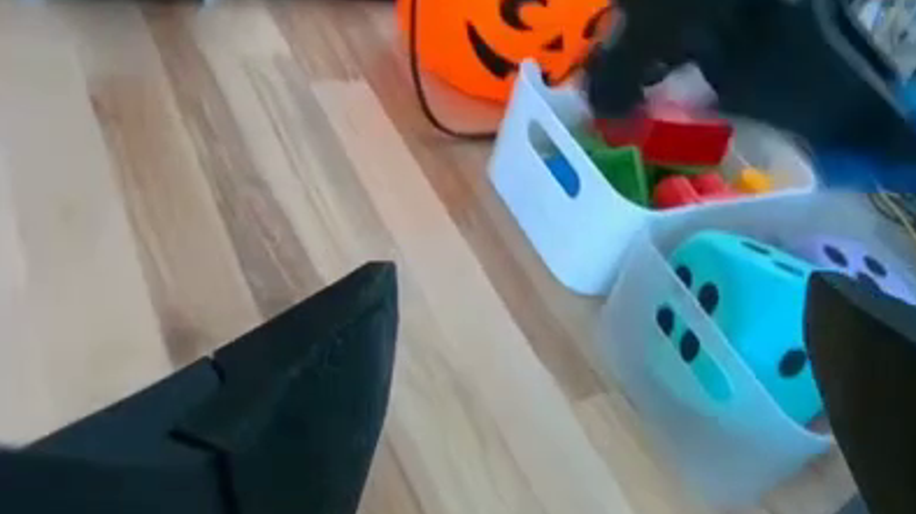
Prompt: Fingertips: closer than 440 millimetres to the teal die @ column 740, row 312? Answer yes or no.
Response: Yes

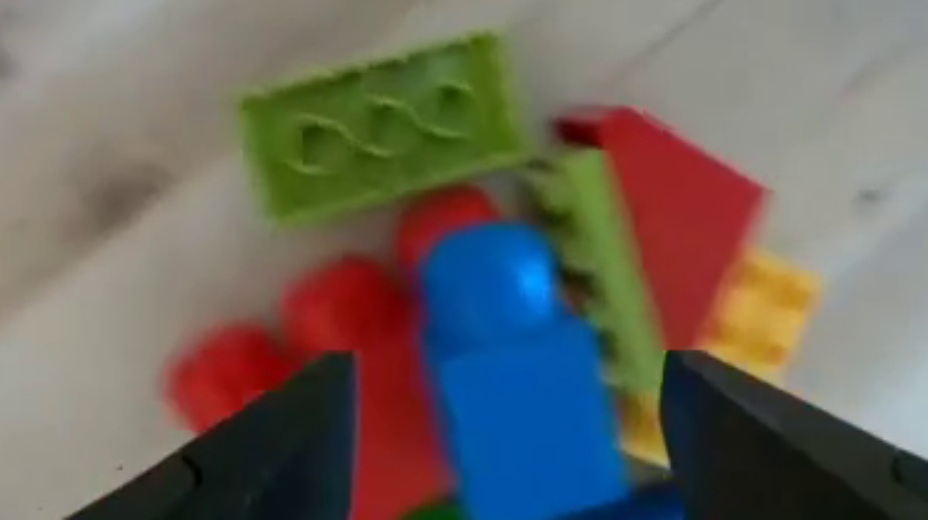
Prompt: Fingertips: closer than 34 millimetres to the blue brick @ column 514, row 378? Answer yes or no.
Response: No

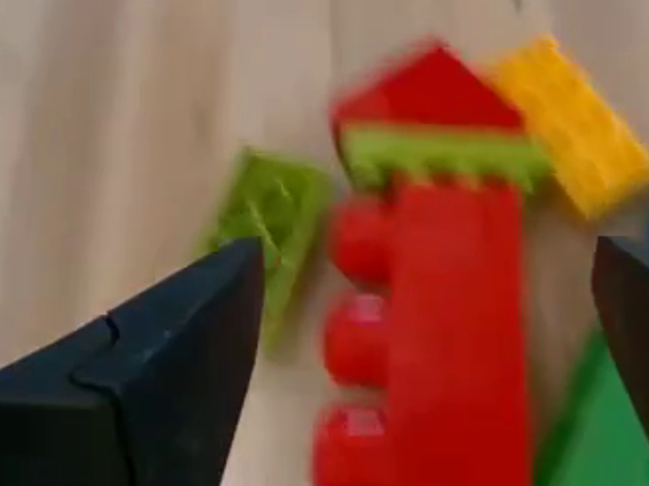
Prompt: Fingertips: closer than 70 millimetres to the yellow brick @ column 577, row 124? Answer yes or no.
Response: No

